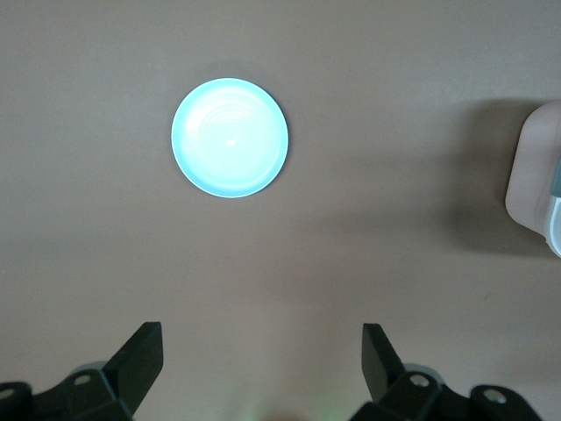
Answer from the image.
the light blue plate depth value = 54.3 centimeters.
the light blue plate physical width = 18.5 centimeters.
